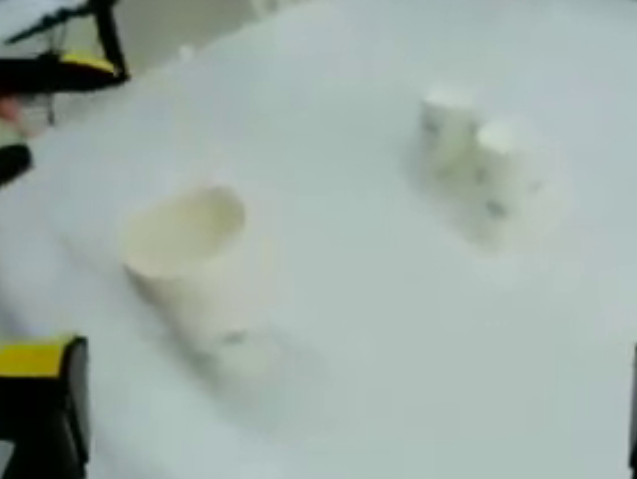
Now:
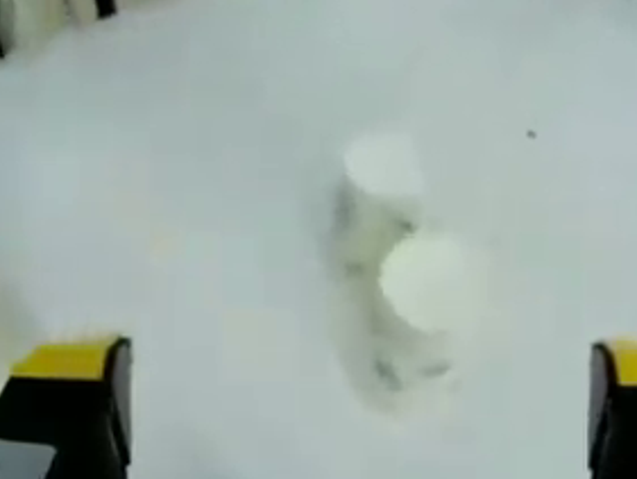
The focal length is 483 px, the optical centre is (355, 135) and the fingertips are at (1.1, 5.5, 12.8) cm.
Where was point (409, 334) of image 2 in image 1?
[508, 164]
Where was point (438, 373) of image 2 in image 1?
[530, 191]
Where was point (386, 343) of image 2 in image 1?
[490, 187]
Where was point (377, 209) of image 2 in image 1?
[456, 121]
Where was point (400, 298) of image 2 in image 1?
[496, 141]
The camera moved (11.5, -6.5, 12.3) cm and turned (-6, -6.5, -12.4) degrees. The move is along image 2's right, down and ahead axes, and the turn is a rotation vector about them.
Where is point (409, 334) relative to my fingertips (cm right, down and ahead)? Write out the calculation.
Same point in image 1: (508, 164)
Lens distortion: large, but it mostly cancels out here
With the camera's turn undone = (508, 164) rotated by (6, 6.5, 12.4) degrees = (565, 153)
Shift in y = 153 - 334 = -181 px
Pixels from centre = 153 - 135 = 18 px
Depth = (focal length * move down - pixels from centre * move ahead) / shift = (483 * (-6.5) - 18 * 12.3) / (-181) = (-3139.5 - 221.4) / (-181) = -3360.9 / (-181) = 18.6 cm
Right of the camera: about 2.2 cm
Down from the camera: about 8.2 cm
Offset = (right, down, depth) - fingertips = (2.2, 8.2, 18.6) - (1.1, 5.5, 12.8) = (1.1, 2.7, 5.8) cm
Would the fingertips close on that exact spot? no
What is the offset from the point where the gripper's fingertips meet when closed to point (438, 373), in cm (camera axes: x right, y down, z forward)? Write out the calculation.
Same point in image 1: (530, 191)
Lens distortion: too large to triangulate
Depth by eye: about 18.8 cm
Right of the camera: about 3.6 cm
Down from the camera: about 10.3 cm
Offset = (right, down, depth) - fingertips = (3.6, 10.3, 18.8) - (1.1, 5.5, 12.8) = (2.5, 4.8, 6.0) cm
Would the fingertips close on that exact spot? no
